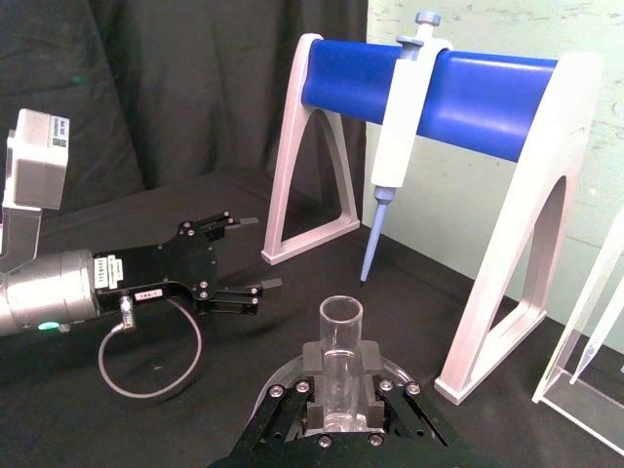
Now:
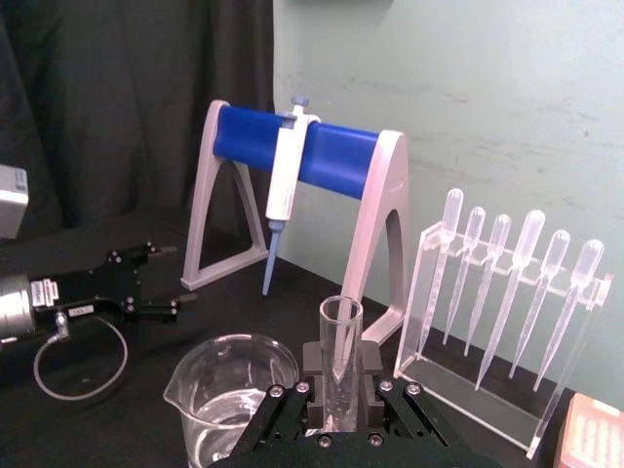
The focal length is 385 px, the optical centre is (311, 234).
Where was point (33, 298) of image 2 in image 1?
[96, 279]
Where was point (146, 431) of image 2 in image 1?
[222, 442]
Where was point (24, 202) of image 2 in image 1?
[63, 162]
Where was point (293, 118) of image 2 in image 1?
[419, 44]
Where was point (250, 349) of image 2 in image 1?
hidden
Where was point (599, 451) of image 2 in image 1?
out of view
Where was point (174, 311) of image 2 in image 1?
[254, 300]
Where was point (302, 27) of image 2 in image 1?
out of view
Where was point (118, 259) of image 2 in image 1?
[191, 232]
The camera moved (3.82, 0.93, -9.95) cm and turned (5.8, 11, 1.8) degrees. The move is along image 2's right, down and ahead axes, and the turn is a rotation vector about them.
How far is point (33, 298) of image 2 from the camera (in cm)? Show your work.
Same point in image 1: (96, 279)
Lens distortion: small
With the camera's turn undone = (96, 279) rotated by (-5.8, -11, -1.8) degrees = (-17, 338)
Disparity in x = -17 - 33 = -50 px
Pixels from centre = -17 - 311 = -328 px
Depth = (focal length * move right - pixels from centre * move ahead) / disparity = (385 * 3.82 - (-328) * (-9.95)) / (-50) = (1470.7 - 3263.6) / (-50) = -1792.9 / (-50) = 35.9 cm
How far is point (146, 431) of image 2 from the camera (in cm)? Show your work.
Same point in image 1: (222, 442)
Lens distortion: small
With the camera's turn undone = (222, 442) rotated by (-5.8, -11, -1.8) degrees = (139, 517)
Disparity in y = 517 - 431 = 86 px
Pixels from centre = 517 - 234 = 283 px
Depth = (focal length * move down - pixels from centre * move ahead) / disparity = (385 * 0.93 - 283 * (-9.95)) / 86 = (358.05 - (-2815.85)) / 86 = 3173.9 / 86 = 36.9 cm
